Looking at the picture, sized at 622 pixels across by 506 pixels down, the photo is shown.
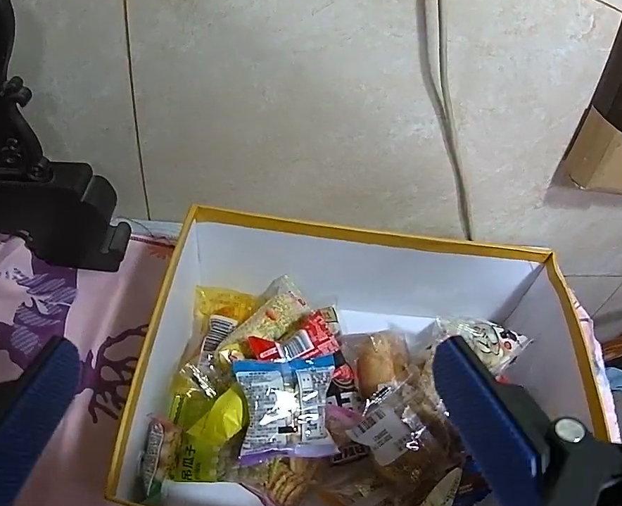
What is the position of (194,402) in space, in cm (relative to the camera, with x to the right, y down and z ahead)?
(-8.4, 11.3, 30.2)

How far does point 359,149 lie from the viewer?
423mm

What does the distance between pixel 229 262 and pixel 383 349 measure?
0.490 ft

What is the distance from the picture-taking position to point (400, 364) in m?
0.341

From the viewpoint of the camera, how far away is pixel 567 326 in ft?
1.030

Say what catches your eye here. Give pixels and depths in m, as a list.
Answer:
- blue-and-white packet [281,405]: 0.279 m
- yellow-rimmed white box [179,260]: 0.302 m

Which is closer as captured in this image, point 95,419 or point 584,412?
point 584,412

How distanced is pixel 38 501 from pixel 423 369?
32.5 cm

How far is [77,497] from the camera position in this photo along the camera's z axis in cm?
26.4

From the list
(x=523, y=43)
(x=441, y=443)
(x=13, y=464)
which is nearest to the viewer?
(x=13, y=464)

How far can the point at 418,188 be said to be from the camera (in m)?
0.465

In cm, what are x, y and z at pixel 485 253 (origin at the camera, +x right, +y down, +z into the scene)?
(15.0, 0.2, 35.2)

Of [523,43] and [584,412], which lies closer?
[584,412]

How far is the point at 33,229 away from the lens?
36.3 cm

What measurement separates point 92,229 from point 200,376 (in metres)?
0.175

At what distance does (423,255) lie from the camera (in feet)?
1.163

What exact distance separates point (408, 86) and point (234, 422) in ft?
1.039

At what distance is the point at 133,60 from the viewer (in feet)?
1.089
